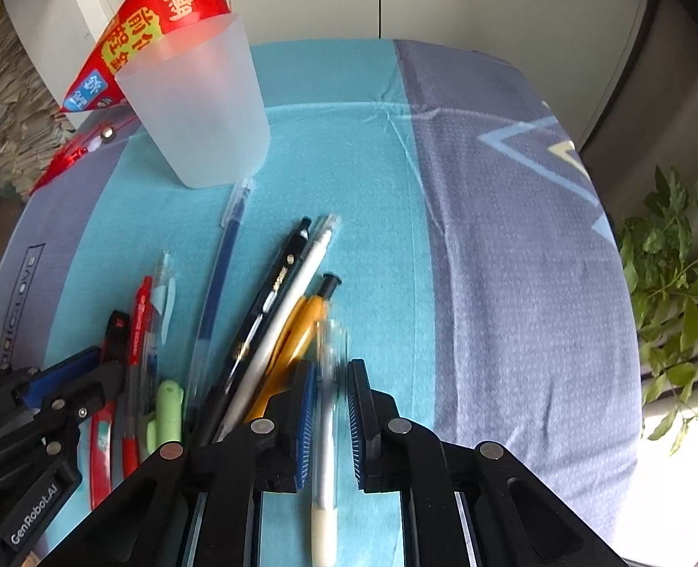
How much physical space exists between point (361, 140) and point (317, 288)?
0.108 meters

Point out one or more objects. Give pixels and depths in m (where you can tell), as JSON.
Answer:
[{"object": "teal-and-grey cloth", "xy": [505, 260], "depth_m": 0.146}, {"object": "clear pen", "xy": [324, 474]}]

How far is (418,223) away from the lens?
15.5 centimetres

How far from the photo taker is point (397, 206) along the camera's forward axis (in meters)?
0.160

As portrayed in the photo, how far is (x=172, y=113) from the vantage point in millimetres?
114

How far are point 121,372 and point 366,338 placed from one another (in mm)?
125

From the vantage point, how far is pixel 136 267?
14.9 cm

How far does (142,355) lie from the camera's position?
120 mm

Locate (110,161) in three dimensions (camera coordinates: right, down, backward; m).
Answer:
(-0.218, -0.116, -0.196)

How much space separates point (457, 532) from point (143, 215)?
22.5cm

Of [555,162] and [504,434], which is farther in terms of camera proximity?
[555,162]

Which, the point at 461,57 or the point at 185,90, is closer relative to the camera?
the point at 185,90

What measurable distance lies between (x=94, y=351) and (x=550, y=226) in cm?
27.5

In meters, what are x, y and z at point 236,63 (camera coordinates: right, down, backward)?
(-0.053, -0.109, -0.111)

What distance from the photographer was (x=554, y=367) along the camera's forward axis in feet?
0.400

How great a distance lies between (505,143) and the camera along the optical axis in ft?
0.602

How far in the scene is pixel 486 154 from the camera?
178mm

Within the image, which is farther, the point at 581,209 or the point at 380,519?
the point at 581,209
